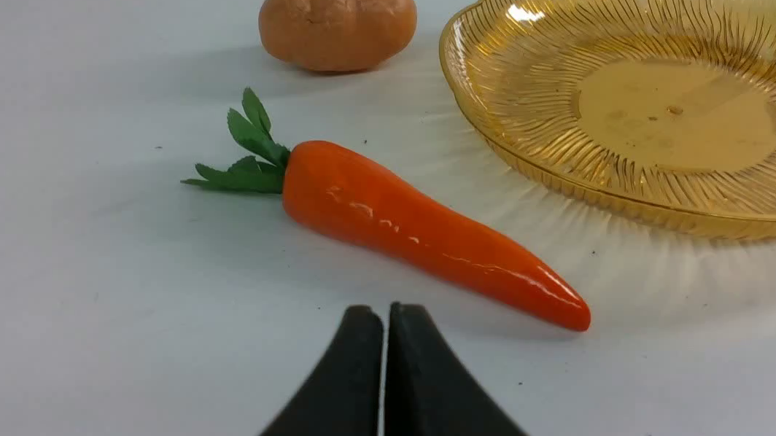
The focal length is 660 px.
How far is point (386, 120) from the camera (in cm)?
37.1
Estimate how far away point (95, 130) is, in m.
0.37
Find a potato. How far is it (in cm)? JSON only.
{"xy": [339, 7], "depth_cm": 36.9}
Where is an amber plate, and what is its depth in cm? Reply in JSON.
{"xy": [637, 60], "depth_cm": 39.4}
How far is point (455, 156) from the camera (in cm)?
34.6
